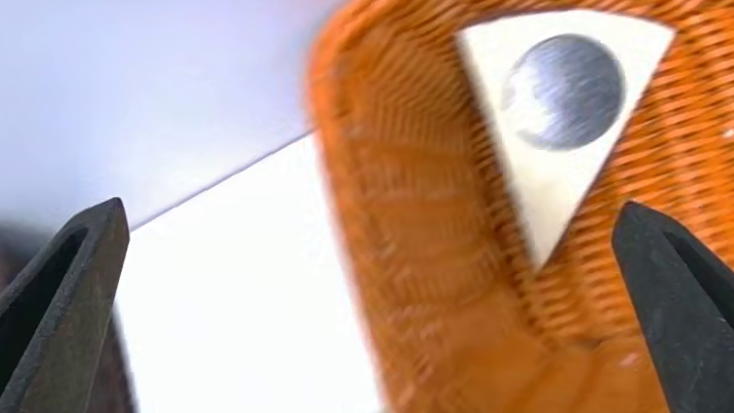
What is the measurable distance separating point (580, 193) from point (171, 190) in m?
0.256

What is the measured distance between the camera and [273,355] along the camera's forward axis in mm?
379

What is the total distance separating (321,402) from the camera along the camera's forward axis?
35.8 centimetres

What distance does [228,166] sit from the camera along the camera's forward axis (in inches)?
15.93

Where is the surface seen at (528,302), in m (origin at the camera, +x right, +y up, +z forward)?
(0.071, -0.043, 0.300)

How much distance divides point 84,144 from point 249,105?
8.7 cm

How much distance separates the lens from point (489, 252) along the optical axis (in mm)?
310

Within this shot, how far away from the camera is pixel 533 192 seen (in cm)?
26.0

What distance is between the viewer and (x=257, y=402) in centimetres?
37.9

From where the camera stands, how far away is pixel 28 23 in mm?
241

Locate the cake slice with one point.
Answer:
(562,101)

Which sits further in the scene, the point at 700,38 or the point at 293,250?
the point at 293,250

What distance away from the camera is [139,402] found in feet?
1.396

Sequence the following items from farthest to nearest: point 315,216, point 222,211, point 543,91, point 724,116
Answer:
point 222,211
point 315,216
point 724,116
point 543,91

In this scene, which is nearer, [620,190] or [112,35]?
[112,35]

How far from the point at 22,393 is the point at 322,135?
0.209 meters

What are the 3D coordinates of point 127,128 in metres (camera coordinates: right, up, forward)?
(-0.121, 0.039, 0.331)

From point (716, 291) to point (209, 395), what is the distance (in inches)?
13.75
